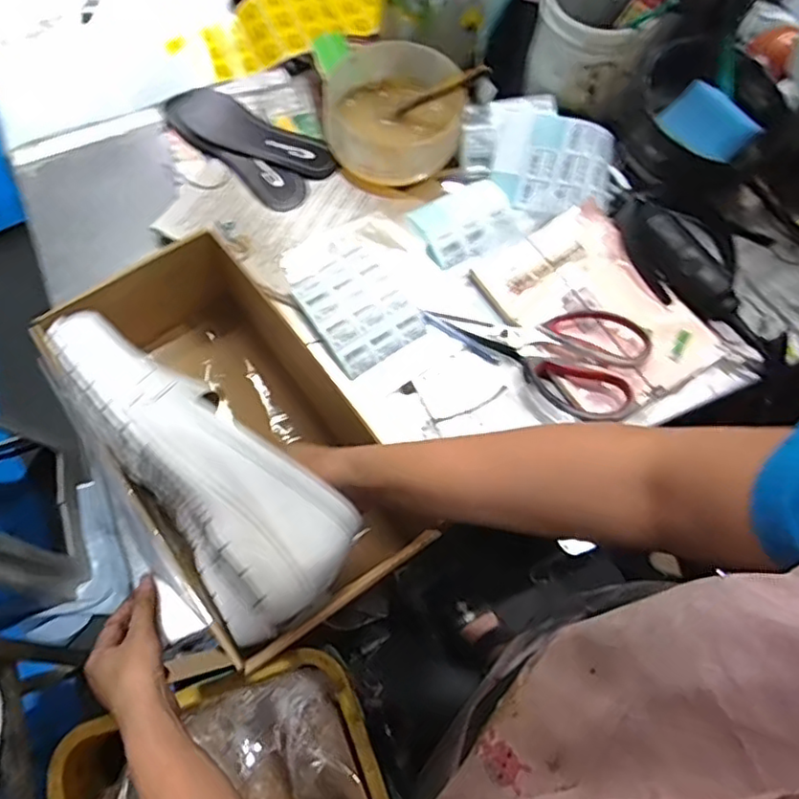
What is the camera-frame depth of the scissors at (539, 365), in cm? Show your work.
Edges: (441, 332), (646, 332)
Real size across the line of sight ≈ 19.9 cm
Apparent size = 646 − 441 = 205 px
Focal length ≈ 620 px
Distance = focal length × real size ÷ apparent size = 620 × 19.9 ÷ 205 = 60.2 cm
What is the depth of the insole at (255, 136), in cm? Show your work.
Edges: (169, 100), (326, 178)
Real size across the line of sight ≈ 20.6 cm
Apparent size = √((326 − 169)² + (178 − 100)²) = 175 px
Distance = focal length × real size ÷ apparent size = 620 × 20.6 ÷ 175 = 73.0 cm
